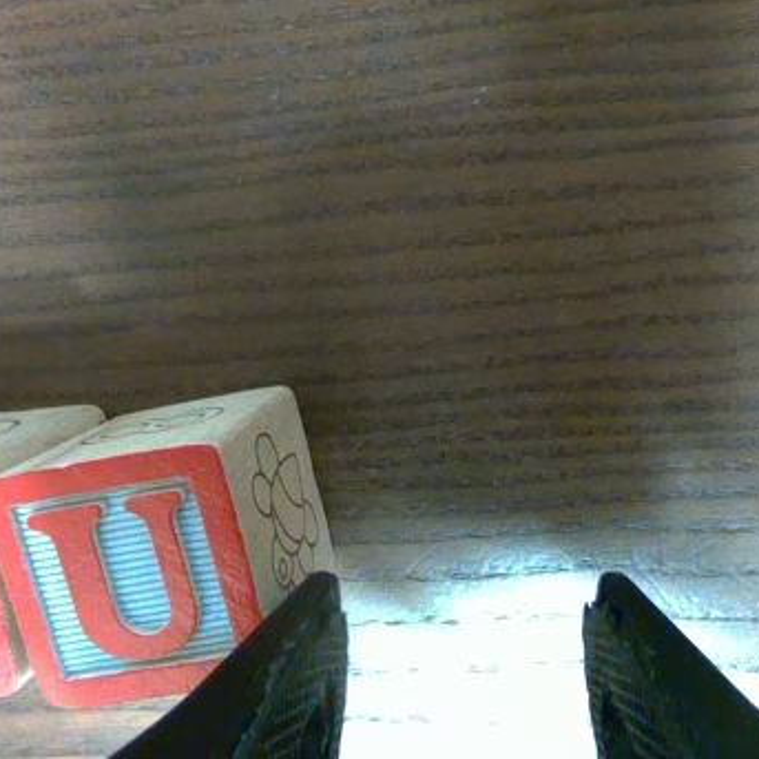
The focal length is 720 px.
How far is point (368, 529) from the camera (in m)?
0.11
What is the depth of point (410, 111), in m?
0.10
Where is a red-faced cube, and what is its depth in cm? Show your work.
Location: (156, 525)
Edges: (7, 592), (322, 509)
Size in the image = √((322 - 7)² + (592 - 509)²) = 326 px
Real size ≈ 4.1 cm
Distance from the camera = focal length · real size / size in the image = 720 · 4.1 / 326 = 9.1 cm
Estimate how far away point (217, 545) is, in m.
0.08
